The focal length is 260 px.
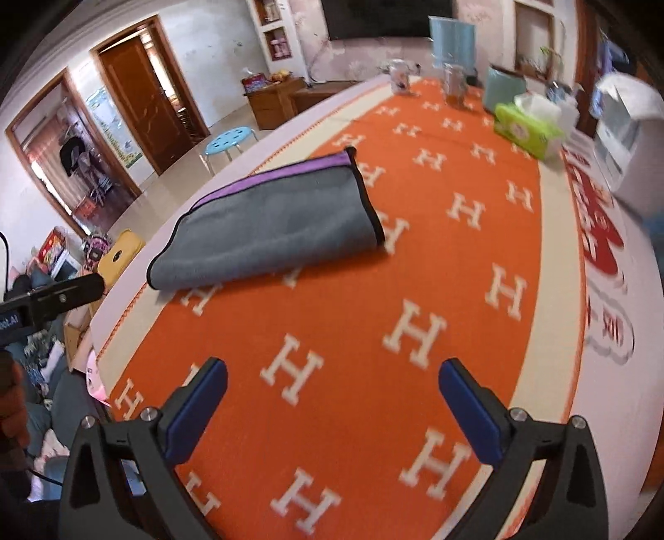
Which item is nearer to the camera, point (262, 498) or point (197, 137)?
point (262, 498)

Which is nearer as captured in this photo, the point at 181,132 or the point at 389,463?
the point at 389,463

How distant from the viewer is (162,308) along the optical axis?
0.273 meters

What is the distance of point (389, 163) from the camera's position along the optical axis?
0.342m

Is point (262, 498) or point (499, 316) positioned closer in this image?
point (262, 498)

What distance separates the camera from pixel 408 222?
27.4cm

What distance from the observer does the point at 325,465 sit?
0.163m

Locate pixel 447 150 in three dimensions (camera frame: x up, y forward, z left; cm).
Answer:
(22.1, 34.4, -18.8)

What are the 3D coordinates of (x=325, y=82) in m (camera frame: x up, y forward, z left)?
(1.974, 1.897, 0.070)

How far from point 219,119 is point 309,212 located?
3.641m

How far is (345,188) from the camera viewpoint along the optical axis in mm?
304

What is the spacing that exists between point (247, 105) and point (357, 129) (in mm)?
3578

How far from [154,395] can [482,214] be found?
1.441ft

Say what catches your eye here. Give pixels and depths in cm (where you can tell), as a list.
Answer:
- green tissue pack [526, 131]
- orange cloth [374, 291]: 23.7 cm

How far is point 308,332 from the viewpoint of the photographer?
227 millimetres

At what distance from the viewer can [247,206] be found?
32.6cm

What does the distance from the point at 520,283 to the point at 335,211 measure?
21.7 centimetres

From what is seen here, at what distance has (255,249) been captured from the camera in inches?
10.53
